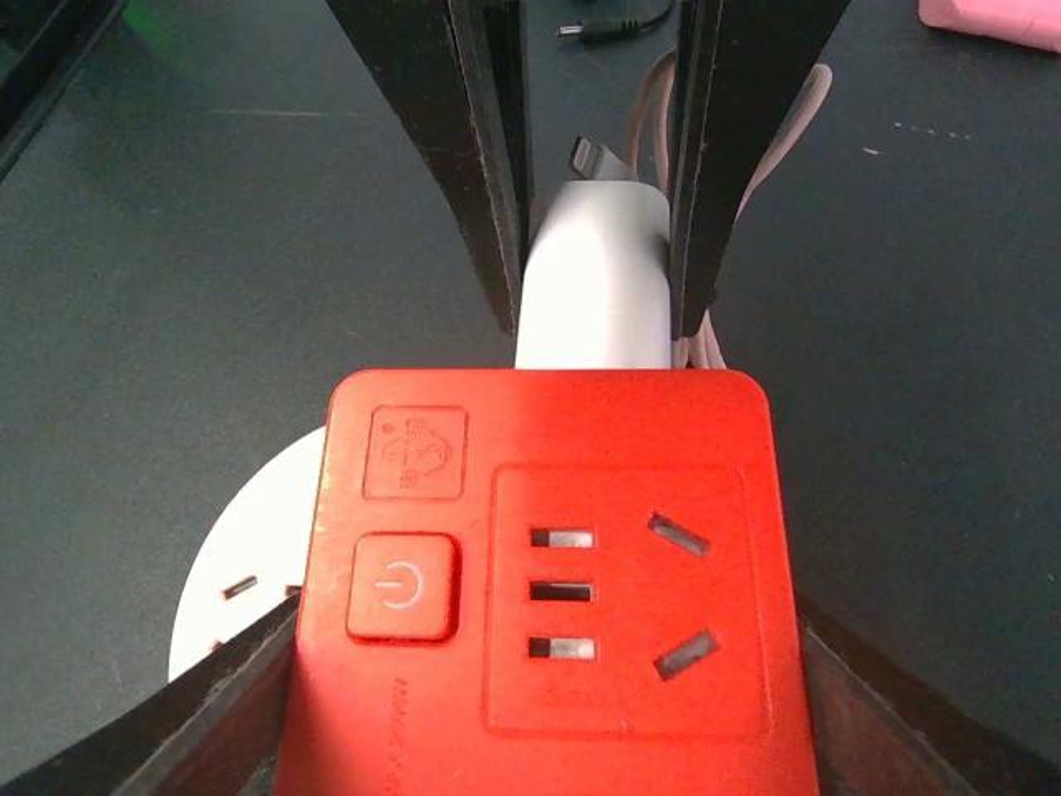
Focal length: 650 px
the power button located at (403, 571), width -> 1.2 centimetres
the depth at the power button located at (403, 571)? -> 7.5 centimetres
